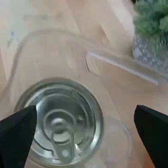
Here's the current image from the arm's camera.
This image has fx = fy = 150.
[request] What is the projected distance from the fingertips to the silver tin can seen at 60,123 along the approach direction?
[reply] approx. 6.7 centimeters
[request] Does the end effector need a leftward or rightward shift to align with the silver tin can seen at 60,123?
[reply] left
